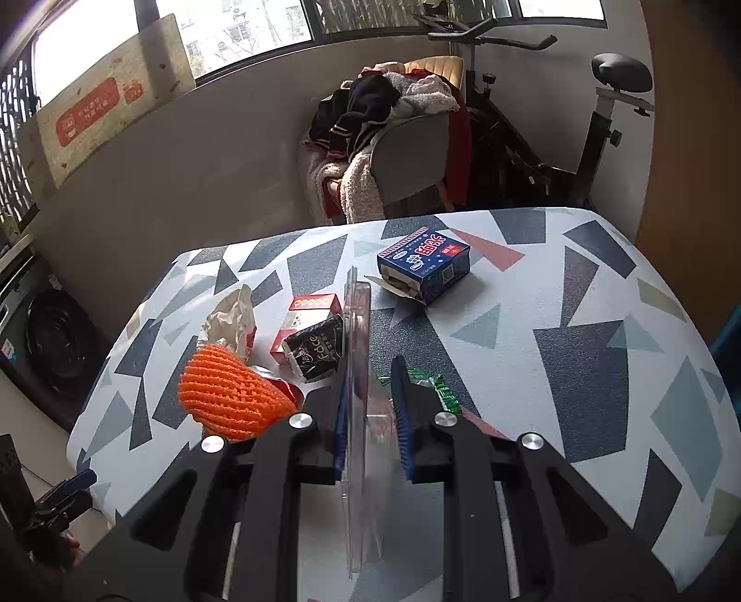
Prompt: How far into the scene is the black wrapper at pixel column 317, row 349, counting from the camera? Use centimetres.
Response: Its depth is about 26.3 centimetres.

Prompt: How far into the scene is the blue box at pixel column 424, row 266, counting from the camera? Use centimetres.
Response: Its depth is about 30.7 centimetres.

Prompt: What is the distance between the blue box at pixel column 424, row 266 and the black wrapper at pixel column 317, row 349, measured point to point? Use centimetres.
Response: 14.3 centimetres or so.

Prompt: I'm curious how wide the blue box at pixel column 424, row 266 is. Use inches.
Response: I'd estimate 3.8 inches.

